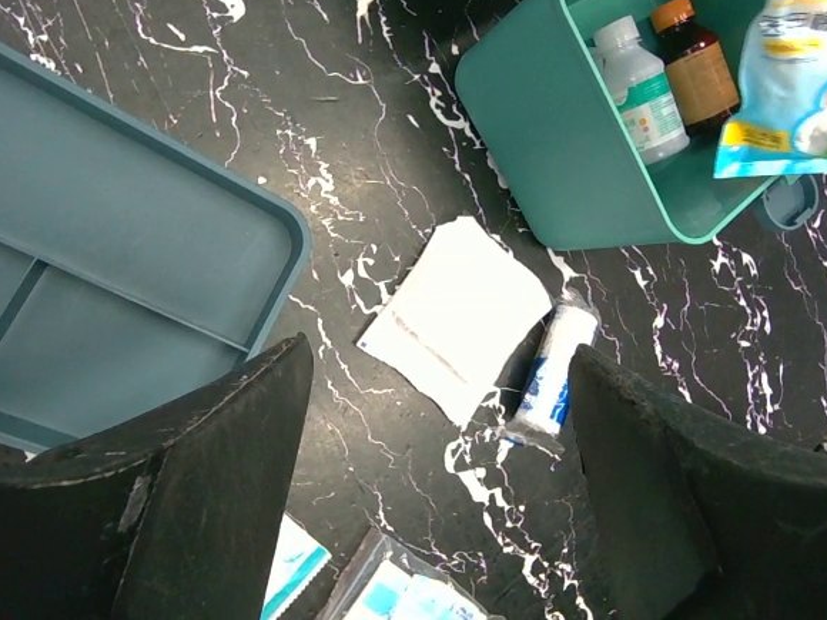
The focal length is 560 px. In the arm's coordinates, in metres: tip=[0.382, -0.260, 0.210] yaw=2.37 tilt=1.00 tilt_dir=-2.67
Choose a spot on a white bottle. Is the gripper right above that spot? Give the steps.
White bottle: at (635, 79)
Going straight down, the gripper lands at: (294, 328)
Error right in the picture ≈ 0.214 m
Error up in the picture ≈ 0.168 m
Picture right, in the arm's axes = (cos(yaw), sin(yaw)) = (cos(2.37), sin(2.37)) = (-0.717, 0.697)
Picture up, in the arm's axes = (-sin(yaw), cos(yaw)) = (-0.697, -0.717)
Move = error right * picture right + error up * picture up = 0.214 * (-0.717, 0.697) + 0.168 * (-0.697, -0.717) = (-0.271, 0.029) m
Target = tip + move = (0.382, -0.260) + (-0.271, 0.029) = (0.111, -0.231) m
Distance to move = sqrt((-0.271)^2 + 0.029^2) = 0.273 m
Lined up (within 0.02 m)? 0.273 >= 0.02, so no
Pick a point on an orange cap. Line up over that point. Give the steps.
Orange cap: at (676, 10)
Going straight down, the gripper lands at: (294, 328)
Error right in the picture ≈ 0.258 m
Error up in the picture ≈ 0.229 m
Picture right, in the arm's axes = (cos(yaw), sin(yaw)) = (cos(2.37), sin(2.37)) = (-0.717, 0.697)
Picture up, in the arm's axes = (-sin(yaw), cos(yaw)) = (-0.697, -0.717)
Move = error right * picture right + error up * picture up = 0.258 * (-0.717, 0.697) + 0.229 * (-0.697, -0.717) = (-0.345, 0.016) m
Target = tip + move = (0.382, -0.260) + (-0.345, 0.016) = (0.037, -0.244) m
Distance to move = sqrt((-0.345)^2 + 0.016^2) = 0.345 m
Lined up already (within 0.02 m)? 0.345 >= 0.02, so no
